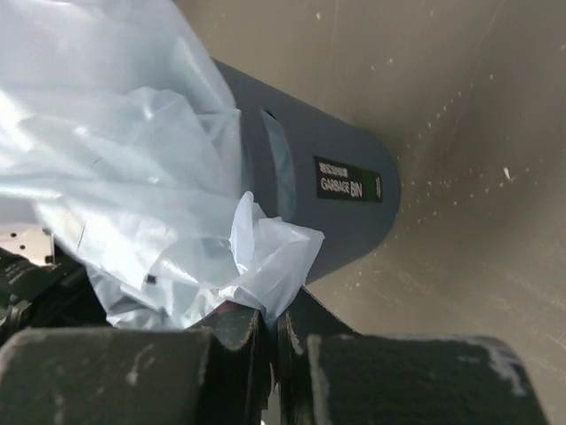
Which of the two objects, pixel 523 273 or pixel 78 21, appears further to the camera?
pixel 523 273

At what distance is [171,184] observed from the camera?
154 mm

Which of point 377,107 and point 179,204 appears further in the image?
point 377,107

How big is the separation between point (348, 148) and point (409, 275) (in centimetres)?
16.7

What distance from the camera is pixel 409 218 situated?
35.8 cm

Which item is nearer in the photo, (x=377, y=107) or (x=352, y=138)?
(x=352, y=138)

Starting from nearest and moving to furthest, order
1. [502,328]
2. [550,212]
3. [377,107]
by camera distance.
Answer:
1. [550,212]
2. [502,328]
3. [377,107]

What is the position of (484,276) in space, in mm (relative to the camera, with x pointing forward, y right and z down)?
(318, 186, 60)

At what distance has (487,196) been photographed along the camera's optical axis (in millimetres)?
313

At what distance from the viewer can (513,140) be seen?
11.79 inches

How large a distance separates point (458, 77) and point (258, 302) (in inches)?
12.78

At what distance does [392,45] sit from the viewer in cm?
36.0

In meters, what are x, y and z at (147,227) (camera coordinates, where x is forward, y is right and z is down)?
(0.147, -0.057, 0.006)

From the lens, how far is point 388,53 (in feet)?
1.189

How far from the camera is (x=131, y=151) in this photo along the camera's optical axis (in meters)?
0.151

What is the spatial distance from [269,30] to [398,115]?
0.713 feet

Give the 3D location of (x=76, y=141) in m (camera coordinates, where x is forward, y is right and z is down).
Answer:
(0.145, -0.086, -0.030)

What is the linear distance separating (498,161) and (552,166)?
0.039m

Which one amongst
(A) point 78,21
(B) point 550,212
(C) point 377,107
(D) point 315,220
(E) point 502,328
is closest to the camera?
(A) point 78,21

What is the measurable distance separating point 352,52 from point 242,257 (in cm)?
35.0

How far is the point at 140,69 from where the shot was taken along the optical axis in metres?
0.155

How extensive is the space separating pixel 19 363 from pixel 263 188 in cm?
14.6

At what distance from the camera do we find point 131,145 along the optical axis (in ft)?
0.496
